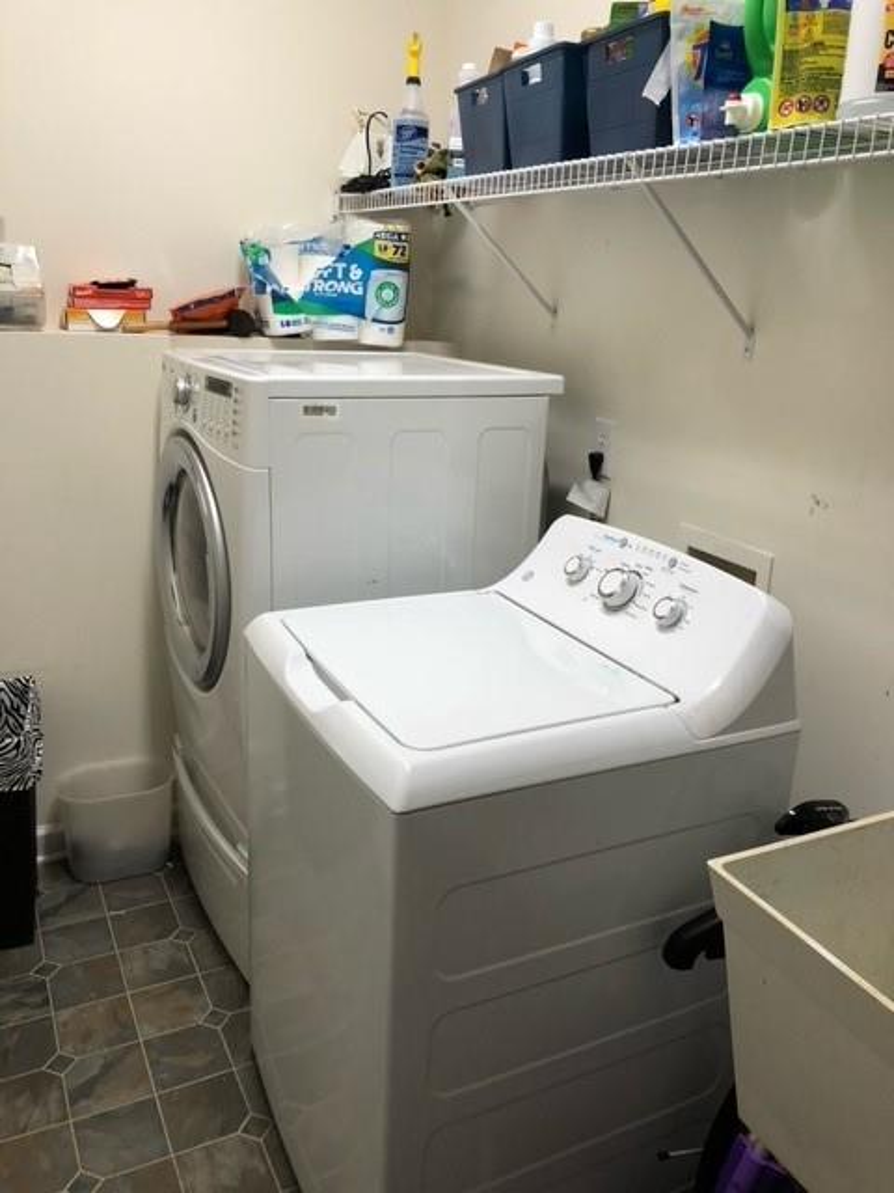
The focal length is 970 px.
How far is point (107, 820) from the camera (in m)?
2.246
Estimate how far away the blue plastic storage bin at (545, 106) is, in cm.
163.1
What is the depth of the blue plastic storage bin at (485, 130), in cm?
181.8
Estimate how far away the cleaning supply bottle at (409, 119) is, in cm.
215.8
